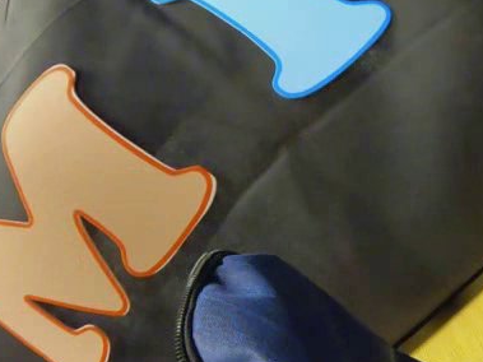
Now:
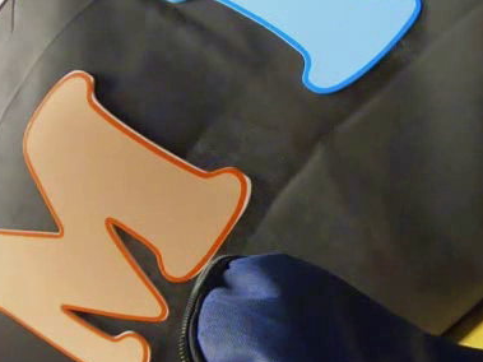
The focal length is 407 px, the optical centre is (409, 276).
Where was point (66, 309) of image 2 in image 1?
[30, 299]
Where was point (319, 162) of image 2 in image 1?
[282, 164]
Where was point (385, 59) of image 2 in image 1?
[352, 67]
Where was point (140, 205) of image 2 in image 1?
[109, 199]
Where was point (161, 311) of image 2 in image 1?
[122, 306]
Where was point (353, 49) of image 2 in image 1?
[323, 56]
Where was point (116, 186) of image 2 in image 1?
[87, 179]
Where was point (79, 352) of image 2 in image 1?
[40, 344]
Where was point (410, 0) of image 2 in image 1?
[382, 11]
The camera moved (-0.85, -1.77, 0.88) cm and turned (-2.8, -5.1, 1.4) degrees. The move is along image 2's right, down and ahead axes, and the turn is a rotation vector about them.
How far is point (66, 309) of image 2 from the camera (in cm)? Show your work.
Match in image 1: (30, 299)
Lens distortion: too large to triangulate
Depth: about 35.6 cm
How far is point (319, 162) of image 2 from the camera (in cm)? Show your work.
Match in image 1: (282, 164)
Lens distortion: too large to triangulate
Depth: about 39.8 cm
